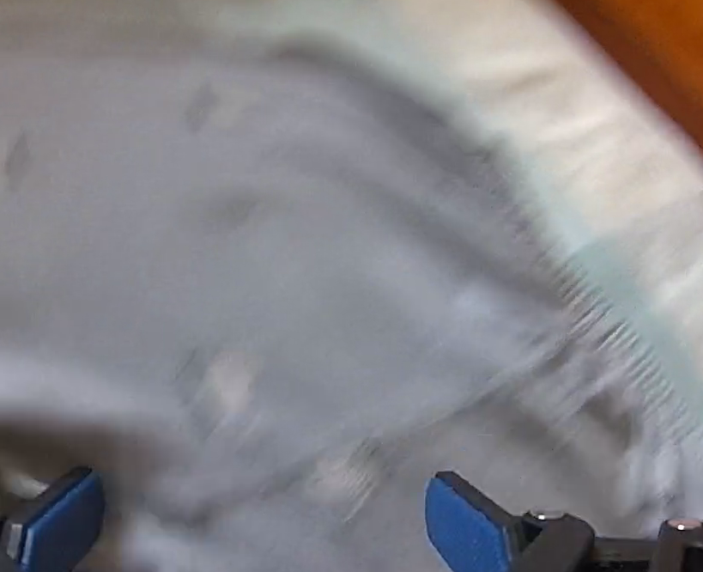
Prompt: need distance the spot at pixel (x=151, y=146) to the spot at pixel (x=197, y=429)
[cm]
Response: 11.8

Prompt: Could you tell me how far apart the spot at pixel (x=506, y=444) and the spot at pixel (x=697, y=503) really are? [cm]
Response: 12.5

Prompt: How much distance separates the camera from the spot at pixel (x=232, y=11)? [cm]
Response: 33.2

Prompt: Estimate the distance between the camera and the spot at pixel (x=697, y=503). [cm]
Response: 26.5

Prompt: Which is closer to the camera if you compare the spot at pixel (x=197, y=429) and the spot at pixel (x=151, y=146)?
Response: spot at pixel (x=197, y=429)

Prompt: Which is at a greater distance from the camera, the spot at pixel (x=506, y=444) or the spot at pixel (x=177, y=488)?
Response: spot at pixel (x=506, y=444)

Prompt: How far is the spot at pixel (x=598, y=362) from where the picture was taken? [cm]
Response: 27.8

